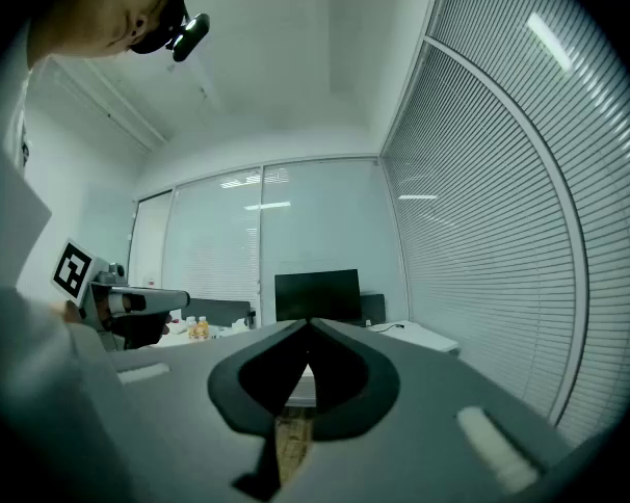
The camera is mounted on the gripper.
**Question:** Is it the case that the distant monitor at (317, 295) lies farther from the camera than the spot at (312, 268)?
**Answer:** No.

**Question:** Work out how far the spot at (323, 148) is from the camera's viewpoint.
**Answer:** 1.55 metres.

**Question:** Find the depth of the spot at (353, 248).
**Answer:** 1.40 metres.

**Question:** What's the spatial distance between the distant monitor at (317, 295) and the spot at (312, 268)?
**Answer:** 0.28 metres.

**Question:** Please report the distance between the lens and the spot at (239, 200).
**Answer:** 1.56 metres.

**Question:** Where along the depth axis is the spot at (340, 122), counting from the camera?
**Answer:** 1.41 metres.

**Question:** What's the 3D distance the spot at (239, 200) to the spot at (353, 248)?
**Answer:** 1.29 metres.

**Question:** I want to know how far the spot at (295, 306) is from the camera.
**Answer:** 1.19 metres.

